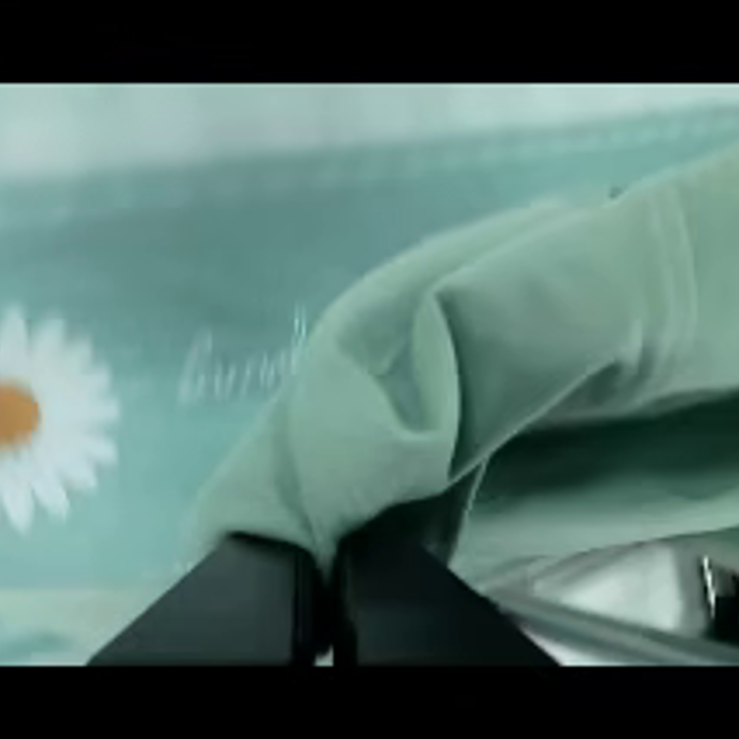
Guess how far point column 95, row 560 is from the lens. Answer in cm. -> 43.2 cm.
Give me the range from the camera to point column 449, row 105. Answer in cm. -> 60.4 cm.
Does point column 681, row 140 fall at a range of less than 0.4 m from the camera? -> No.
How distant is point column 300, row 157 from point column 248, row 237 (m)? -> 0.070 m.
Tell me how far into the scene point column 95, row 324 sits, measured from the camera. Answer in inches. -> 17.7 in.
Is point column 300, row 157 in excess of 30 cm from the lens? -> Yes.
